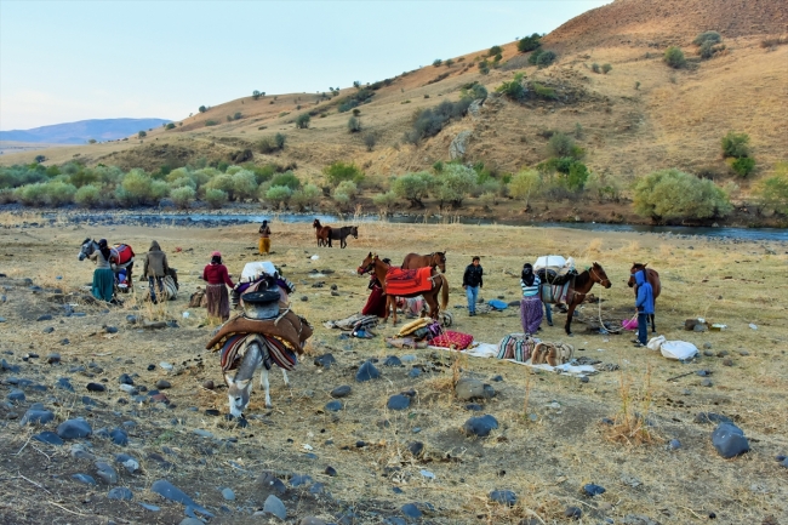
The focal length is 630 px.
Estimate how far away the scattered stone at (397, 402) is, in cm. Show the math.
Edges: (386, 404), (410, 400)
Actual size: about 28.9 cm
Size in pixels = sqrt((410 - 386)^2 + (404 - 400)^2) = 24 px
Distance = focal length * actual size / size in pixels = 630 * 28.9 / 24 = 758.6 cm
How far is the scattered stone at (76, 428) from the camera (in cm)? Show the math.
Edges: (57, 430), (91, 427)
Actual size: about 26.7 cm
Size in pixels = sqrt((91 - 57)^2 + (430 - 427)^2) = 34 px
Distance = focal length * actual size / size in pixels = 630 * 26.7 / 34 = 494.7 cm
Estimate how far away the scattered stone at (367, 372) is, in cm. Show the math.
Edges: (355, 374), (380, 374)
Actual size: about 32.6 cm
Size in pixels = 380 - 355 = 25 px
Distance = focal length * actual size / size in pixels = 630 * 32.6 / 25 = 821.5 cm
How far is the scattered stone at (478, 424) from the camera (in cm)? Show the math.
Edges: (463, 429), (498, 423)
Actual size: about 36.9 cm
Size in pixels = sqrt((498 - 463)^2 + (429 - 423)^2) = 36 px
Distance = focal length * actual size / size in pixels = 630 * 36.9 / 36 = 645.8 cm
